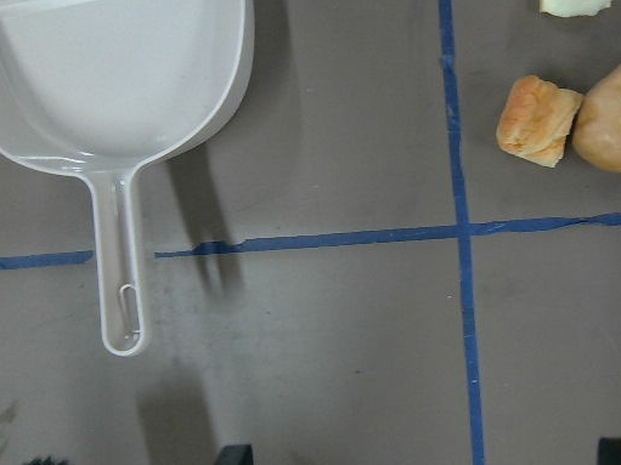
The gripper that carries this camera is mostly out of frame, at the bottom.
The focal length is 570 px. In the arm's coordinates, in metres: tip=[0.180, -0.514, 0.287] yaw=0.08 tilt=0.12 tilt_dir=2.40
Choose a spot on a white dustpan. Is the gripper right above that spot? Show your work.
White dustpan: pixel (122, 62)
Spot straight below the gripper: (425, 313)
Offset right in the image ≈ -0.234 m
Offset up in the image ≈ 0.205 m
Image right, in the arm's axes = (cos(yaw), sin(yaw)) = (cos(0.08), sin(0.08)) = (0.997, 0.080)
Image up, in the arm's axes = (-sin(yaw), cos(yaw)) = (-0.080, 0.997)
Move = offset right × image right + offset up × image up = -0.234 × (0.997, 0.080) + 0.205 × (-0.080, 0.997) = (-0.250, 0.186) m
Target = tip + move = (0.180, -0.514) + (-0.250, 0.186) = (-0.070, -0.328) m
Distance to move = √((-0.250)² + 0.186²) = 0.312 m
Lined up (within 0.02 m)? 0.312 ≥ 0.02, so no
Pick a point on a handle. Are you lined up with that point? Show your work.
Handle: pixel (113, 190)
Spot straight below the gripper: (425, 313)
Offset right in the image ≈ -0.215 m
Offset up in the image ≈ 0.099 m
Image right, in the arm's axes = (cos(yaw), sin(yaw)) = (cos(0.08), sin(0.08)) = (0.997, 0.080)
Image up, in the arm's axes = (-sin(yaw), cos(yaw)) = (-0.080, 0.997)
Move = offset right × image right + offset up × image up = -0.215 × (0.997, 0.080) + 0.099 × (-0.080, 0.997) = (-0.222, 0.082) m
Target = tip + move = (0.180, -0.514) + (-0.222, 0.082) = (-0.042, -0.432) m
Distance to move = √((-0.222)² + 0.082²) = 0.237 m
Lined up (within 0.02 m)? 0.237 ≥ 0.02, so no
